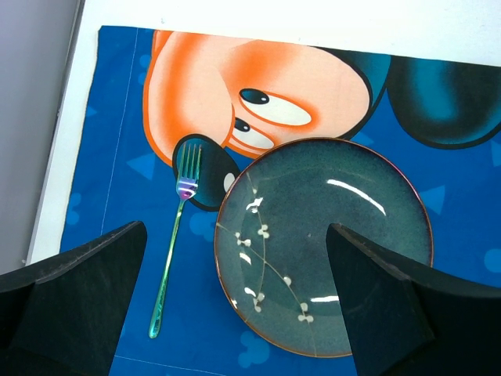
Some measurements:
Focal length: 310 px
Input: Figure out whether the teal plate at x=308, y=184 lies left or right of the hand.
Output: Right.
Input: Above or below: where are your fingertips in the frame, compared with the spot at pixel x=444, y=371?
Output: Above.
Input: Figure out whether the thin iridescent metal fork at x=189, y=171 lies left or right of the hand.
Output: Left.
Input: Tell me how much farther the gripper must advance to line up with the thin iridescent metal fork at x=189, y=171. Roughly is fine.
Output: 15 centimetres.
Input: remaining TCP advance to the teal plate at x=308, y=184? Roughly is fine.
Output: 13 centimetres.
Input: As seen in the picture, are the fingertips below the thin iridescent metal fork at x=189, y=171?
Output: Yes.
